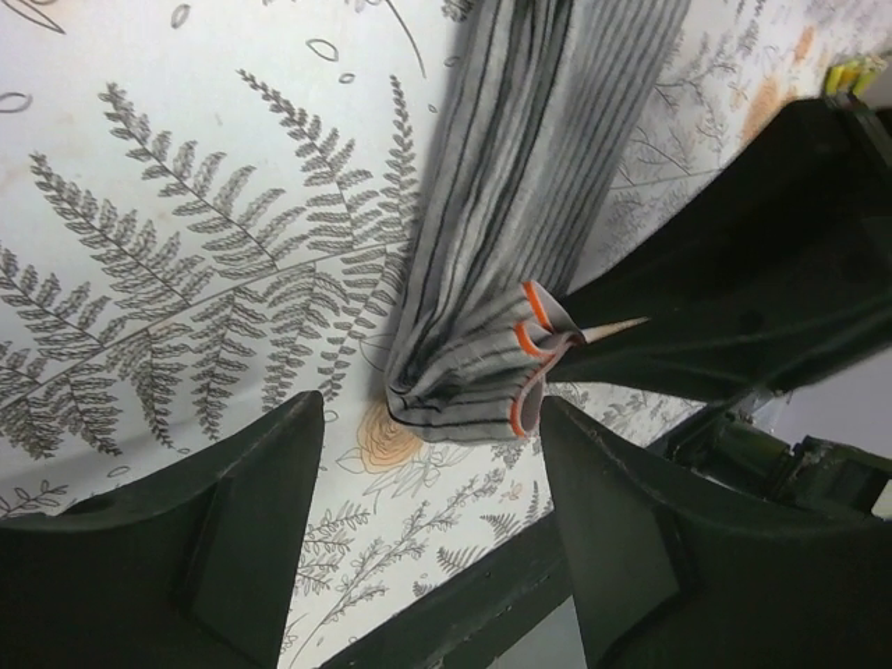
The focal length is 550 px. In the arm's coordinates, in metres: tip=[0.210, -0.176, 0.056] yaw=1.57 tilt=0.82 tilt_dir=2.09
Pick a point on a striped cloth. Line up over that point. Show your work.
Striped cloth: pixel (559, 75)
Going straight down, the gripper lands at: (343, 349)
Error right in the image ≈ 0.082 m
Error up in the image ≈ 0.078 m
Image right, in the arm's axes = (cos(yaw), sin(yaw)) = (cos(1.57), sin(1.57)) = (0.001, 1.000)
Image up, in the arm's axes = (-sin(yaw), cos(yaw)) = (-1.000, 0.001)
Move = error right × image right + error up × image up = 0.082 × (0.001, 1.000) + 0.078 × (-1.000, 0.001) = (-0.078, 0.082) m
Goal = tip + move = (0.210, -0.176) + (-0.078, 0.082) = (0.132, -0.094) m
Distance to move = √((-0.078)² + 0.082²) = 0.113 m
Already lined up (within 0.02 m)? 0.113 ≥ 0.02, so no
